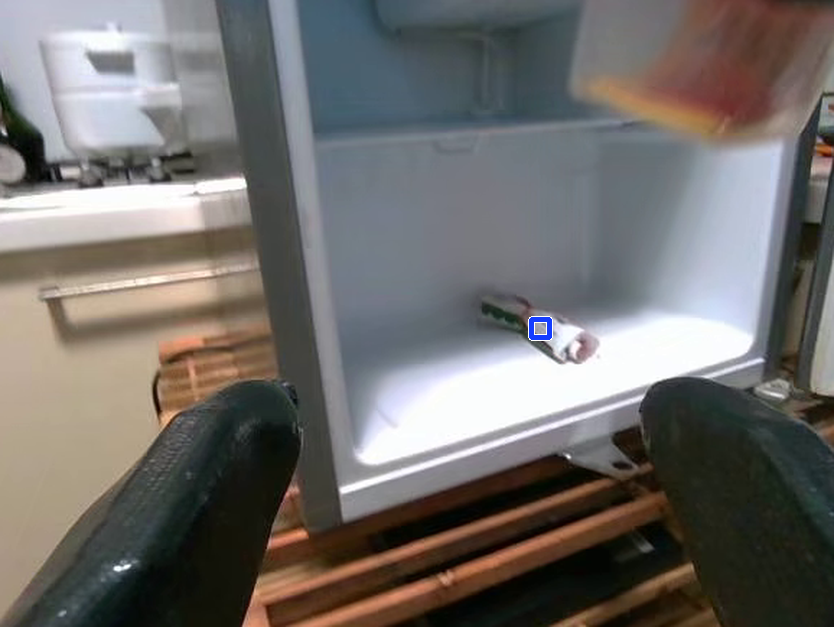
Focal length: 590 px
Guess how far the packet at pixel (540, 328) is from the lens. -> 50.7 cm
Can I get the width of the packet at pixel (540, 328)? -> 3.1 cm
